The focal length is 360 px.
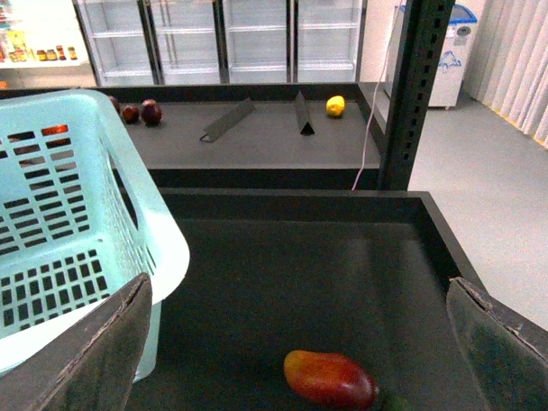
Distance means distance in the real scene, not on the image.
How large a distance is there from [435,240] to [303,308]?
0.941 feet

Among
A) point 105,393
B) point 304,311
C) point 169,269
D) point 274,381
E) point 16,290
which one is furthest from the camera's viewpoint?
point 304,311

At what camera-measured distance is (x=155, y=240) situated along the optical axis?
234 mm

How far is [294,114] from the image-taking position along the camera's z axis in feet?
4.439

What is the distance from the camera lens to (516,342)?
0.245 feet

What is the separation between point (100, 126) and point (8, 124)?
0.290 feet

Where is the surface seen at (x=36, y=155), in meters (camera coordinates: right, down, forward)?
(-0.245, -0.052, 0.365)

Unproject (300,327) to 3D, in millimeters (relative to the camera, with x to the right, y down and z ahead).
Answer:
(42, 195, 571)

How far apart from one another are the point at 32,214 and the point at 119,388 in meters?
0.404

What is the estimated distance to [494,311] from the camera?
82 millimetres

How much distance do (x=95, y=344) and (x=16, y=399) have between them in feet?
0.050

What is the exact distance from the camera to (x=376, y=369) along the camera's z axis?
50.4cm

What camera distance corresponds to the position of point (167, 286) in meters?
0.206

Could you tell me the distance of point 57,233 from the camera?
44.4cm

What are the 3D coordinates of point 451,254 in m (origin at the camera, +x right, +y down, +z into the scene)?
(0.303, 0.084, 0.613)

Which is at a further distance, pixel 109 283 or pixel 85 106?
pixel 109 283

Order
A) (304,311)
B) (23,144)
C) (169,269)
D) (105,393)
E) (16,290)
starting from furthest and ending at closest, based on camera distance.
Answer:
(304,311), (16,290), (23,144), (169,269), (105,393)

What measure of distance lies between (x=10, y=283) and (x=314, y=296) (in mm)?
445

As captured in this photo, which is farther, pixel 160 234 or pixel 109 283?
pixel 109 283

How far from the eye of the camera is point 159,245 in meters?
0.228

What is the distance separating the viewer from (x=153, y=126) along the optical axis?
128.3 cm

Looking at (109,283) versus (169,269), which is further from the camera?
(109,283)

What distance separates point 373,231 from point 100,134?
1.953 ft
